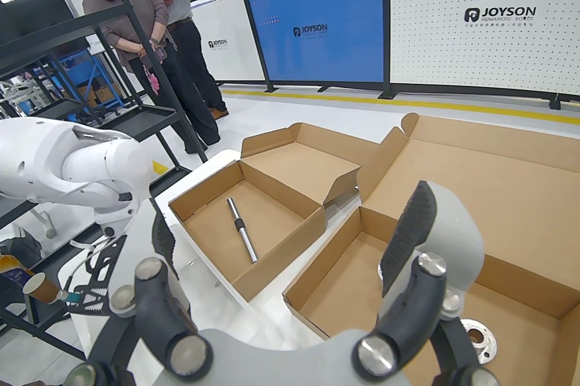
Prompt: If the paper cup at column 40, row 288 were nudged away from the picture's centre line, which way would it travel, right or left?
Response: Left

Prompt: If a pan meant to centre the paper cup went the right way but far too far, which edge of the view would the paper cup drift toward, right or left?
Response: Right

